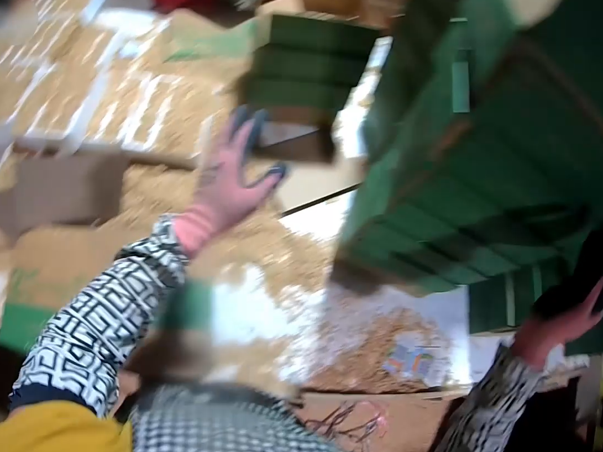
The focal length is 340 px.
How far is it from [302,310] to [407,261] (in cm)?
24.9

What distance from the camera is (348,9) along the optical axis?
753 millimetres

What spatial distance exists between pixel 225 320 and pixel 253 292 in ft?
0.273

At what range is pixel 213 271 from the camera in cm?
68.6

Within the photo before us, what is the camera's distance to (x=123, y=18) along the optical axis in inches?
36.51

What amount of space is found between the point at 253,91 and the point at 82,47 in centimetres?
57.5

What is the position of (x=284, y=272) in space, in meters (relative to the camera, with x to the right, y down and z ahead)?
(-0.035, 0.101, 0.731)

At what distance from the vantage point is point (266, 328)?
0.691 metres

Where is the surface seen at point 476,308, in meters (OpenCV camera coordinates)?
(0.463, 0.204, 0.774)

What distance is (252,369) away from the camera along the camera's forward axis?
2.127 feet

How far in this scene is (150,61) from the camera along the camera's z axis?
2.848ft

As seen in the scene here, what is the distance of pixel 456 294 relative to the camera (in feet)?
2.786

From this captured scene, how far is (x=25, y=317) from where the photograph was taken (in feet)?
1.578

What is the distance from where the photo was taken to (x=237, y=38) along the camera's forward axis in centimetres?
88.3

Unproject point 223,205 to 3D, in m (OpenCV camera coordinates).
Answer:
(-0.085, -0.022, 0.364)
